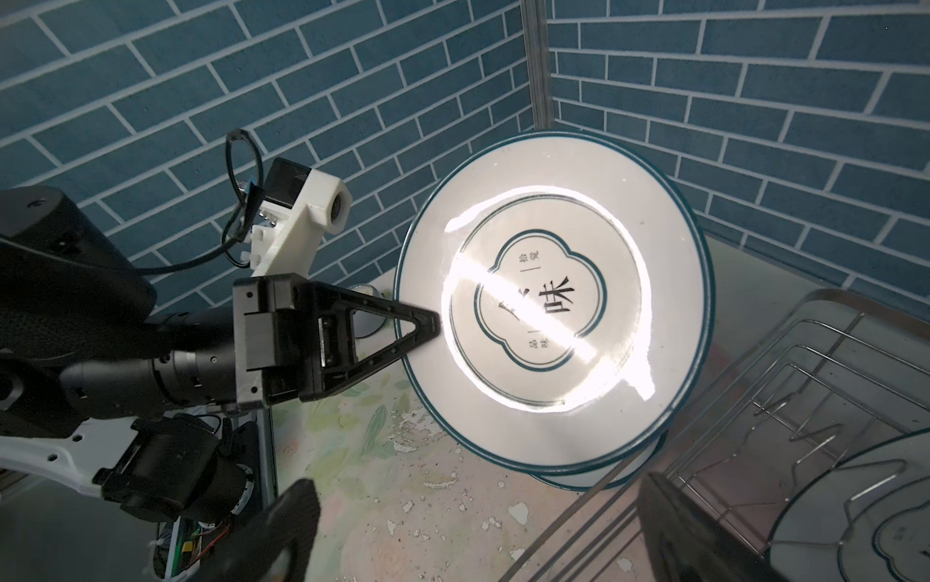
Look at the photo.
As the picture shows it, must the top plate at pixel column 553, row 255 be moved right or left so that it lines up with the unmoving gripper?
left
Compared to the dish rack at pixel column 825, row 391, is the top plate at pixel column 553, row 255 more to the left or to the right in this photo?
left
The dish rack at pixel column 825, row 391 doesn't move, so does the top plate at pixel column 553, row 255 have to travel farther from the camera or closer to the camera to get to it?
farther
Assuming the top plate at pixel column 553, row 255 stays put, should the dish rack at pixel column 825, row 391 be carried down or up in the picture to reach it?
up
